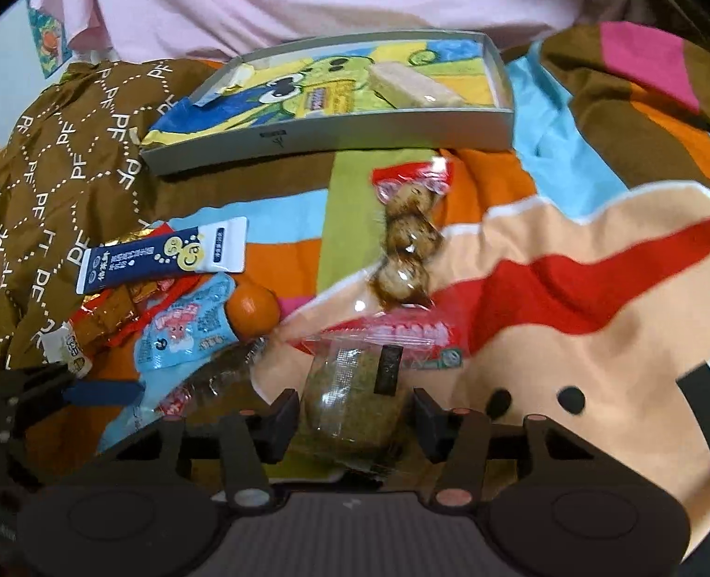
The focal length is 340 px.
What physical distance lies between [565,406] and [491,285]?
0.091m

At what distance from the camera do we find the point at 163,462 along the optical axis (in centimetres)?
5.8

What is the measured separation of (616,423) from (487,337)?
80mm

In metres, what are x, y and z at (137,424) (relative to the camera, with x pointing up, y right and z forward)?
(-0.086, -0.143, 0.180)

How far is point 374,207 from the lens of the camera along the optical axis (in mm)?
233

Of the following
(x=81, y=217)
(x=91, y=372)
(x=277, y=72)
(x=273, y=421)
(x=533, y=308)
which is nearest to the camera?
(x=273, y=421)

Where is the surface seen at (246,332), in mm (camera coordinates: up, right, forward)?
(-27, -68, 208)

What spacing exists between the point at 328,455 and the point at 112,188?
33.1 cm

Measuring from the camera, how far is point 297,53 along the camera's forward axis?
399 millimetres

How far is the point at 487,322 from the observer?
0.176 m

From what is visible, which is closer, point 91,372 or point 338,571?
point 338,571

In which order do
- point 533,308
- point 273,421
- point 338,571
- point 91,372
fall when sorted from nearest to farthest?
point 338,571 < point 273,421 < point 533,308 < point 91,372

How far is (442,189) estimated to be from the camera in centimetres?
21.7

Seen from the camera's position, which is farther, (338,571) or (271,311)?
(271,311)

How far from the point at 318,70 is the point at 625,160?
361mm

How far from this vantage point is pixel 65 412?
0.581 ft

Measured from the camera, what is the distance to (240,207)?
26.6cm

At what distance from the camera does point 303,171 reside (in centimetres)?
26.3

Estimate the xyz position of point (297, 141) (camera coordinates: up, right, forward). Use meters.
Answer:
(0.117, -0.045, 0.255)

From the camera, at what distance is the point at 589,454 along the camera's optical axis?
0.194 ft

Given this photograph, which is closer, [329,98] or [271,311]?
[271,311]

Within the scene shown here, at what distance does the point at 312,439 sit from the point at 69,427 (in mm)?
199

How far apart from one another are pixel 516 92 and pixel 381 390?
302mm
